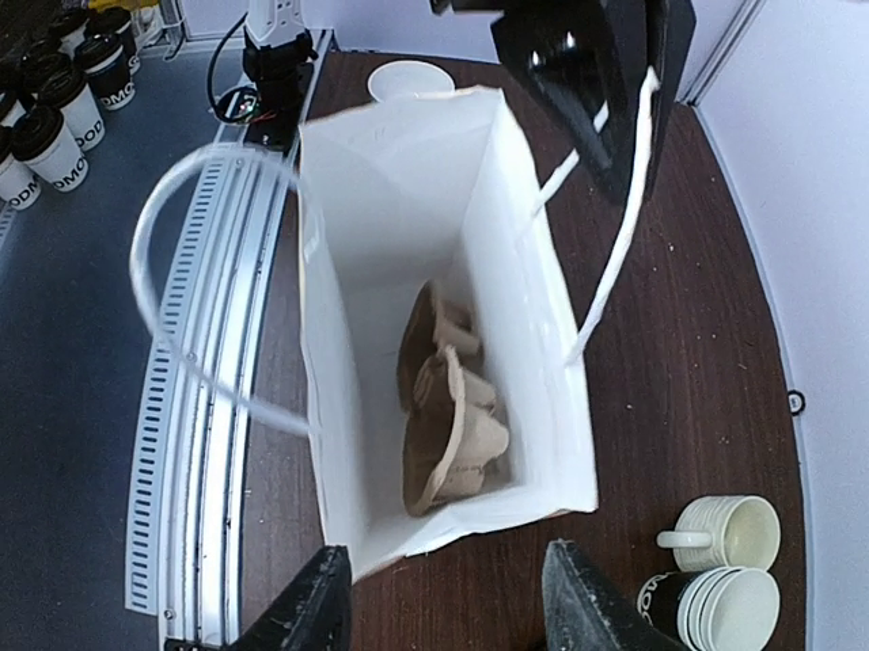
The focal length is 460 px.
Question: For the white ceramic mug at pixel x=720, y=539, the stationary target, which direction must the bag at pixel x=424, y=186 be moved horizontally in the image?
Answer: right

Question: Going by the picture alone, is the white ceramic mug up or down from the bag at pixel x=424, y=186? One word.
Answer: down

